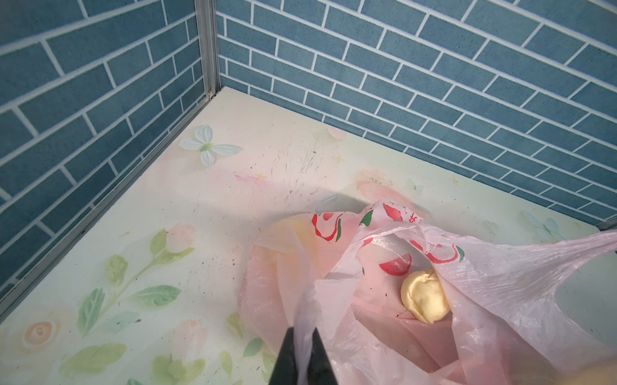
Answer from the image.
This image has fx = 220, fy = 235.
**Question:** What width must the gripper clear to close on the cream bumpy fruit at pixel 423,295, in inches? Just the number.
**Answer:** 2

